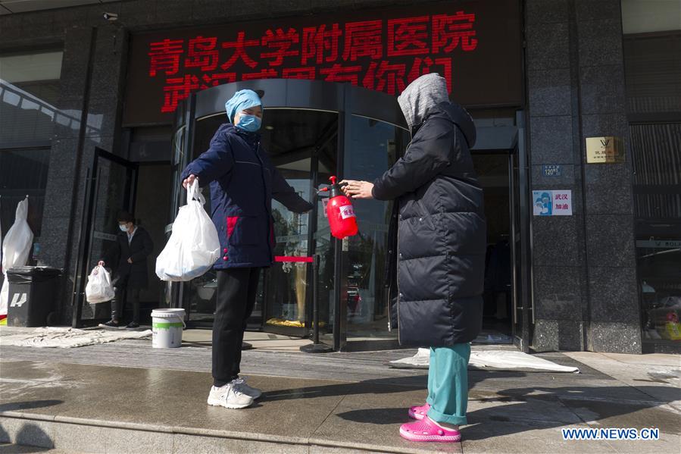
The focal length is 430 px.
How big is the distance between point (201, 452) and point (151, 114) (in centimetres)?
649

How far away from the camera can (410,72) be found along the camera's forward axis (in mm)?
6402

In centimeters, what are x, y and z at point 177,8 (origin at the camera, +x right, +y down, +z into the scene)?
(-276, -369, 733)

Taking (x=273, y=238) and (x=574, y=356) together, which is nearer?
(x=273, y=238)

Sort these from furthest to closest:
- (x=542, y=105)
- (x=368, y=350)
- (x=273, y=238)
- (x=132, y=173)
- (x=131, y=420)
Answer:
(x=132, y=173)
(x=542, y=105)
(x=368, y=350)
(x=273, y=238)
(x=131, y=420)

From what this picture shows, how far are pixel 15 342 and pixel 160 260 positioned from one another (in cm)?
396

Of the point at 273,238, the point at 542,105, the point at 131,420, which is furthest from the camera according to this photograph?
the point at 542,105

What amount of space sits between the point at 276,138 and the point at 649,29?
5487 mm

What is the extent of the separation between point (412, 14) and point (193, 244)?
5.73 metres

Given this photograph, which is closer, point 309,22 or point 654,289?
point 654,289

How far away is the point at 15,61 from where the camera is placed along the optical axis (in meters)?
8.27

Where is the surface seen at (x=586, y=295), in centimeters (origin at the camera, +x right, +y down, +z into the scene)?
(313, 88, 551)

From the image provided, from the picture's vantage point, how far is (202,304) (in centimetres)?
637

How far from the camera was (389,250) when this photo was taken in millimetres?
2455

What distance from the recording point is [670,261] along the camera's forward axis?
5504 mm

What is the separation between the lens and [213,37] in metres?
7.20

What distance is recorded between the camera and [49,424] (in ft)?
7.52

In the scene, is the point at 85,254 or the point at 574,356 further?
the point at 85,254

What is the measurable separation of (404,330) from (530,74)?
5.25m

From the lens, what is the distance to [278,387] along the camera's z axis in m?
2.98

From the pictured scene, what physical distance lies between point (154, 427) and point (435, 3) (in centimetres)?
663

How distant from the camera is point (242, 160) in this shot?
264cm

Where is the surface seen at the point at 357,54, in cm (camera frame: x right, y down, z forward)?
(27, -262, 661)
